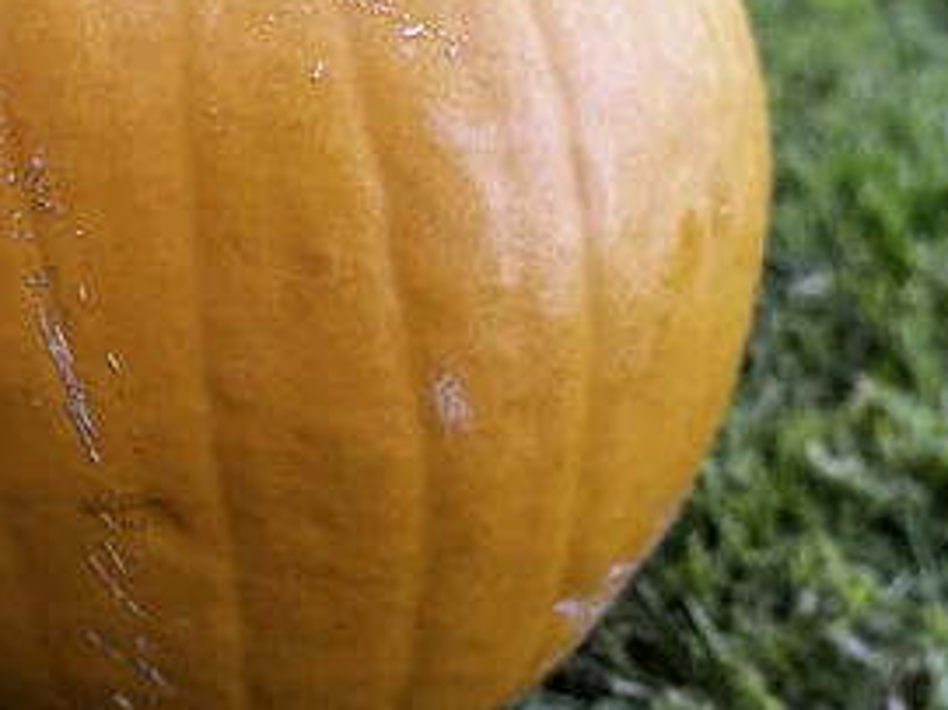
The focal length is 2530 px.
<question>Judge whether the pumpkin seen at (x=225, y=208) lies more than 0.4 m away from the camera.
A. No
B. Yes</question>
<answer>B</answer>
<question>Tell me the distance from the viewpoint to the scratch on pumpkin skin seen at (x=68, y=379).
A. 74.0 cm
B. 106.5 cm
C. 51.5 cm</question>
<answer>C</answer>
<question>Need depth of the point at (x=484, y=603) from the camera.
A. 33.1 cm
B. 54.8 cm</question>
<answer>B</answer>
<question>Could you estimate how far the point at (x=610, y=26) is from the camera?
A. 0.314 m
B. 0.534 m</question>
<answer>B</answer>
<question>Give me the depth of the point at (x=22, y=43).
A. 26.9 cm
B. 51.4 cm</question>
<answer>B</answer>
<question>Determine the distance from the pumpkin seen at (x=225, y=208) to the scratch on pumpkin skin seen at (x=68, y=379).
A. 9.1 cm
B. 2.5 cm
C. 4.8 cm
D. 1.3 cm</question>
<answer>C</answer>
